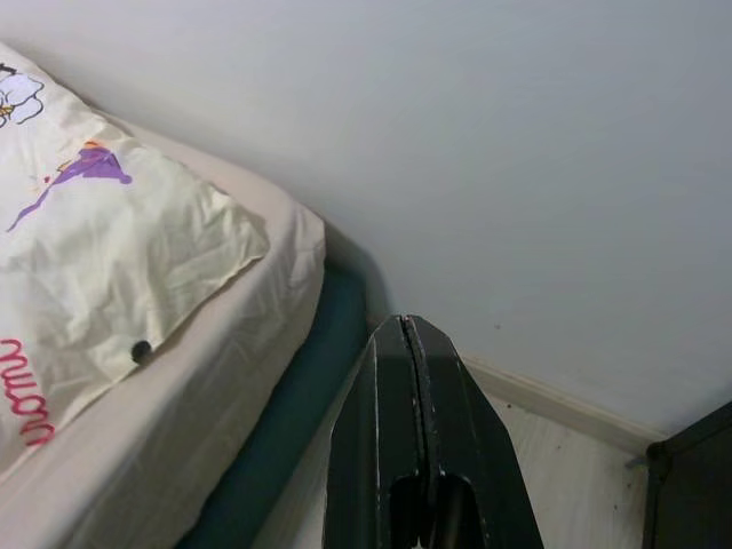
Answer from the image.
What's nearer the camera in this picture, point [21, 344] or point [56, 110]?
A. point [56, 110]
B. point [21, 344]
B. point [21, 344]
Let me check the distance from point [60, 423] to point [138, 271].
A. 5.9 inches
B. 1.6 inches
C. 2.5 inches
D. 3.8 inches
A. 5.9 inches
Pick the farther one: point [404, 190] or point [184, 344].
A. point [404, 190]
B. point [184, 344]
A. point [404, 190]
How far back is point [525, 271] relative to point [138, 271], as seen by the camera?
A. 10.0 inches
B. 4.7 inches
B. 4.7 inches
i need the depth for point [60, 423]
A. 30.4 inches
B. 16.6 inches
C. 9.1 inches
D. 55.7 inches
B. 16.6 inches
